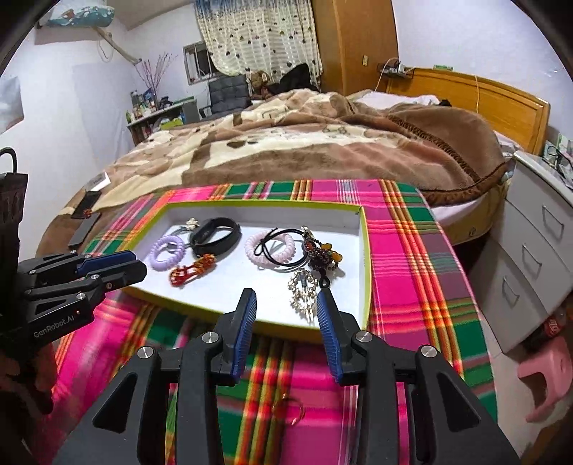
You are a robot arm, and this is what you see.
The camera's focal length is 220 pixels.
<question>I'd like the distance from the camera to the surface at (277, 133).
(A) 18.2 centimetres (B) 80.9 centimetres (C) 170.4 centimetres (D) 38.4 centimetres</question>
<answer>(B)</answer>
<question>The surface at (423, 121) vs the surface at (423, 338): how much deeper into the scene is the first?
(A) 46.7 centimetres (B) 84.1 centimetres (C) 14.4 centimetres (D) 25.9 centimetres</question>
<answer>(A)</answer>
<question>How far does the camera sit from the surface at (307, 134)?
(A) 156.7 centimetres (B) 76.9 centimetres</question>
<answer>(B)</answer>
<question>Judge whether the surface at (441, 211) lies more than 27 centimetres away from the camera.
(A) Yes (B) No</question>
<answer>(A)</answer>
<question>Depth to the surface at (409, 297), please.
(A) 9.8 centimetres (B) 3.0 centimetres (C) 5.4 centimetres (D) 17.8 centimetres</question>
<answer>(D)</answer>
